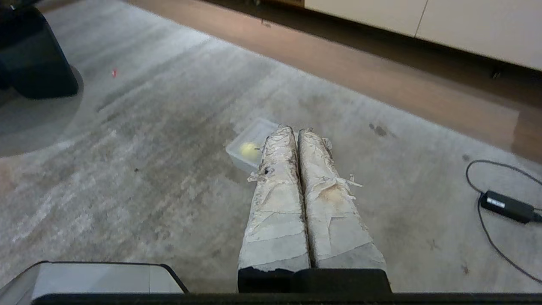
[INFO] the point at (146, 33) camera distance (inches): 62
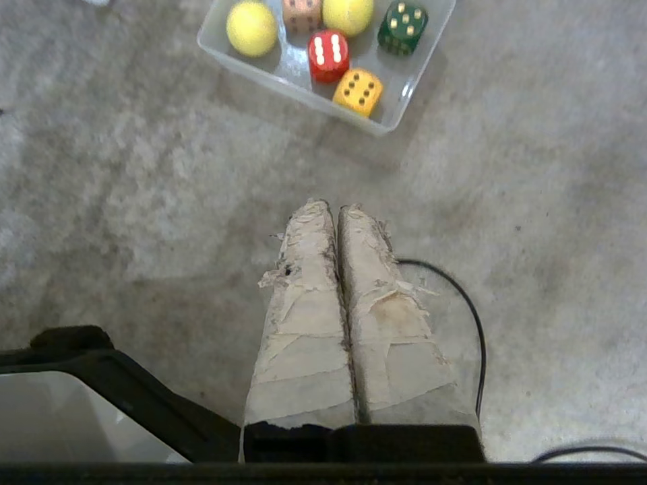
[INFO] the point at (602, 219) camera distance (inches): 23
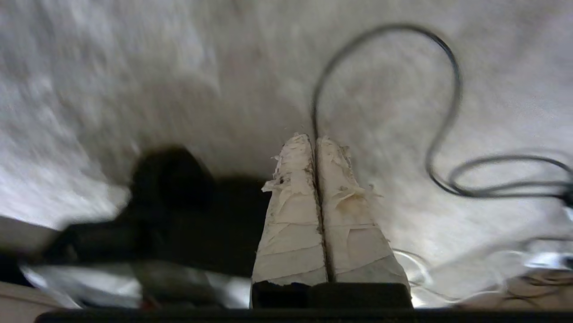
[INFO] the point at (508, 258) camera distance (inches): 27
